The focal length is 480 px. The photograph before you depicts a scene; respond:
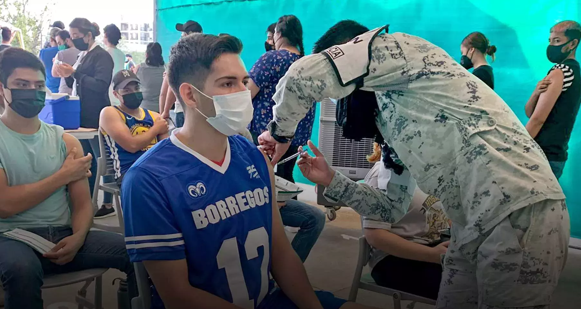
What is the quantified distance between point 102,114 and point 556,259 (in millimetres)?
2493

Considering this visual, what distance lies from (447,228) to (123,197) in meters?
1.23

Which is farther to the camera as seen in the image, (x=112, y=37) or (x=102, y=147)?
(x=112, y=37)

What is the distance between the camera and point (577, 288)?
108 inches

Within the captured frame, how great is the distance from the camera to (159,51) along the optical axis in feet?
15.5

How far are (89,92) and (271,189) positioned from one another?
3.05 meters

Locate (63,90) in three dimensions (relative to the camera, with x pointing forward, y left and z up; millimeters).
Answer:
(4411, 2117, 603)

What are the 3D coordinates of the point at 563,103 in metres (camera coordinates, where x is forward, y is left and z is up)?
(2.85, -1.62, 0.30)

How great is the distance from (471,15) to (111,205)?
320 cm

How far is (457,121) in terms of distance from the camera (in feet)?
3.69

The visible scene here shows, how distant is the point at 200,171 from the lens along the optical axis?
1252mm

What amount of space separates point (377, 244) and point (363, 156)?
1.45m

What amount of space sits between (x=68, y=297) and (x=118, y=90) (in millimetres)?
1192

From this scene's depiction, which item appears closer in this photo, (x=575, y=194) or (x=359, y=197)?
(x=359, y=197)

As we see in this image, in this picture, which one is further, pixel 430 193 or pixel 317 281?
pixel 317 281

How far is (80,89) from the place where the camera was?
389 cm

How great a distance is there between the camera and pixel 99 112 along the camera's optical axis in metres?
3.91

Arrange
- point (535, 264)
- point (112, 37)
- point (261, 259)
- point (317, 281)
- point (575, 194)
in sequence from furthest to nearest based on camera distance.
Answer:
1. point (112, 37)
2. point (575, 194)
3. point (317, 281)
4. point (261, 259)
5. point (535, 264)

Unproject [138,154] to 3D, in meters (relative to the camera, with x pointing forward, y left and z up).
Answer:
(2.85, 0.91, 0.00)

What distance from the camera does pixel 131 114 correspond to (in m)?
2.88

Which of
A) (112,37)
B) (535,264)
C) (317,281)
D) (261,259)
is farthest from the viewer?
(112,37)

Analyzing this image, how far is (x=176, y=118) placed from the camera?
4.20 metres

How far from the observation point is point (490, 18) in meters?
3.57
